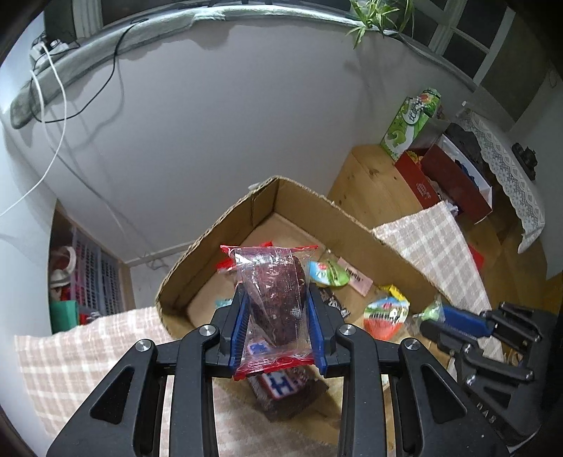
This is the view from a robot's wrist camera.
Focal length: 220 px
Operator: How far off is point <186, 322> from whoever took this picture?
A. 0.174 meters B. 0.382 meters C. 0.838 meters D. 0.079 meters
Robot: A.
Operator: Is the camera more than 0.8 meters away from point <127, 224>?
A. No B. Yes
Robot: A.
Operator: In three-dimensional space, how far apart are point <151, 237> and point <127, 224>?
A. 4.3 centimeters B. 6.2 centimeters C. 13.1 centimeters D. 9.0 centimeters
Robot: C.
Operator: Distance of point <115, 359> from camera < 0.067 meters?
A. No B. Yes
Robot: A.
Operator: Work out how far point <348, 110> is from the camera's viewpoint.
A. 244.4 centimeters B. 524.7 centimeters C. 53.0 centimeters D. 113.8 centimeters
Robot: C.
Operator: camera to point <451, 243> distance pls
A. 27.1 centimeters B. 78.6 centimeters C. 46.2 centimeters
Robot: A.
